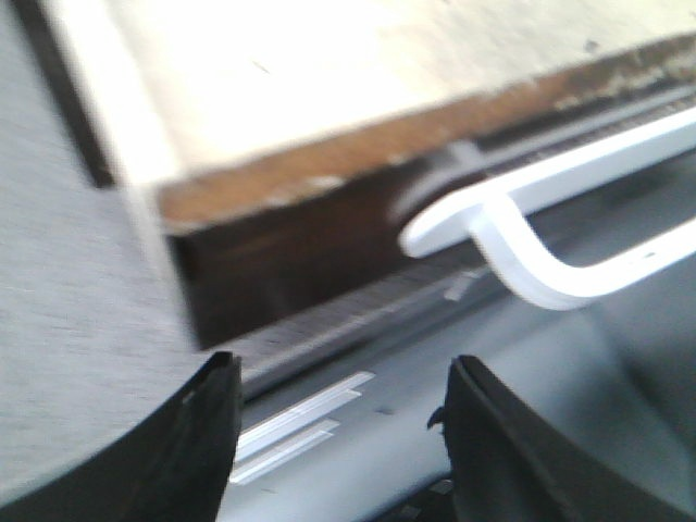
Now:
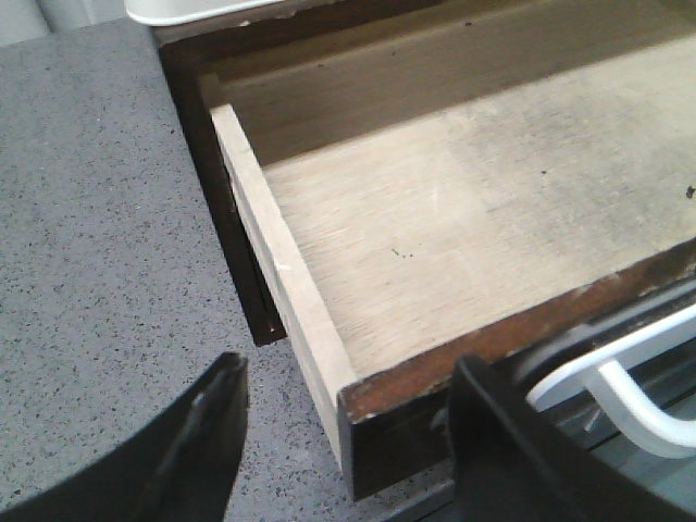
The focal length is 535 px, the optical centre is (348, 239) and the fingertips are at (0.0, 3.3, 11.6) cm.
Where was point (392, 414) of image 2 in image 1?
[233, 230]
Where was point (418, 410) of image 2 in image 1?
[269, 229]
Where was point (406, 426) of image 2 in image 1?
[256, 254]
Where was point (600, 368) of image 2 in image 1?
[489, 207]
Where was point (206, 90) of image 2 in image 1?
out of view
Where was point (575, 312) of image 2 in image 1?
[481, 119]
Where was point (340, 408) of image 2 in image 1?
[151, 213]
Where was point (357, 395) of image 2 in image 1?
[173, 196]
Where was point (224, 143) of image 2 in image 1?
out of view
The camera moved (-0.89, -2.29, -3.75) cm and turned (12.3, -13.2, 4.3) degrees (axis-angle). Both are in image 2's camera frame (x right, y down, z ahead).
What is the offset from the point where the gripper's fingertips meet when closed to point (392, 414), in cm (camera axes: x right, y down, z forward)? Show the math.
Same point in image 1: (233, 230)
Lens distortion: small
With the camera's turn undone = (233, 230) rotated by (-12.3, 13.2, -4.3) degrees = (361, 350)
Parallax in y = 350 − 414 = -64 px
Pixels from centre = 350 − 239 = 111 px
Depth = (focal length × move down − pixels from centre × move ahead) / parallax = (535 × (-2.29) − 111 × (-3.75)) / (-64) = (-1225.15 − (-416.25)) / (-64) = -808.9 / (-64) = 12.6 cm
Right of the camera = (x − centre x) × depth / focal length = (392 − 348) × 12.6 / 535 = 1.0 cm
Down from the camera = (y − centre y) × depth / focal length = (414 − 239) × 12.6 / 535 = 4.1 cm
Offset = (right, down, depth) − fingertips = (1.0, 4.1, 12.6) − (0.0, 3.3, 11.6) = (1.0, 0.8, 1.0) cm
Is that point where the fingertips would close? maybe
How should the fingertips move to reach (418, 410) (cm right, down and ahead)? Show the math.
Same point in image 1: (269, 229)
Lens distortion: small
With the camera's turn undone = (269, 229) rotated by (-12.3, 13.2, -4.3) degrees = (397, 347)
Parallax in y = 347 − 410 = -63 px
Pixels from centre = 347 − 239 = 108 px
Depth = (focal length × move down − pixels from centre × move ahead) / parallax = (535 × (-2.29) − 108 × (-3.75)) / (-63) = (-1225.15 − (-405)) / (-63) = -820.15 / (-63) = 13.0 cm
Right of the camera = (x − centre x) × depth / focal length = (418 − 348) × 13.0 / 535 = 1.7 cm
Down from the camera = (y − centre y) × depth / focal length = (410 − 239) × 13.0 / 535 = 4.2 cm
Offset = (right, down, depth) − fingertips = (1.7, 4.2, 13.0) − (0.0, 3.3, 11.6) = (1.7, 0.9, 1.4) cm
Is that point where the fingertips would close? maybe
